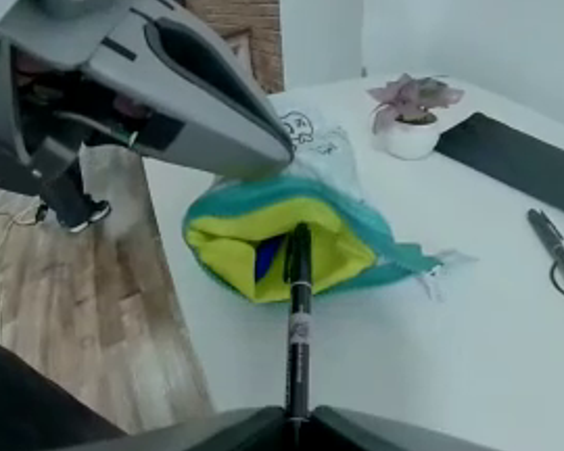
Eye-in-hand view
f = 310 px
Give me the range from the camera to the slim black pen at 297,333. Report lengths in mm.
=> 129 mm.
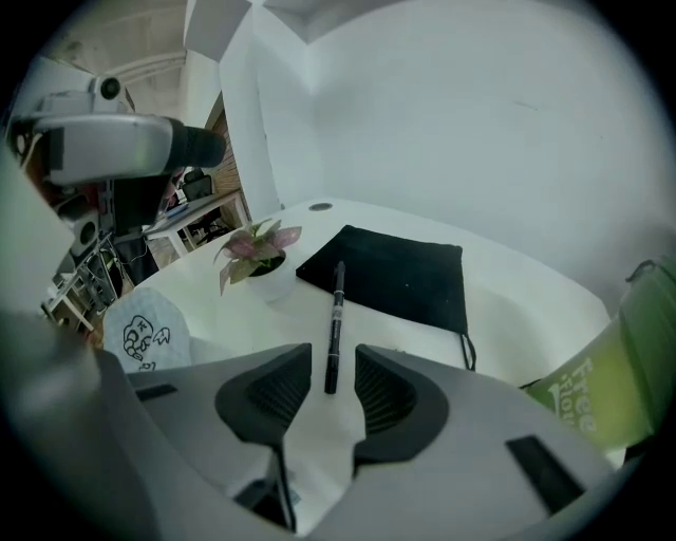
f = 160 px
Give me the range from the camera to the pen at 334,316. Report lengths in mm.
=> 146 mm.
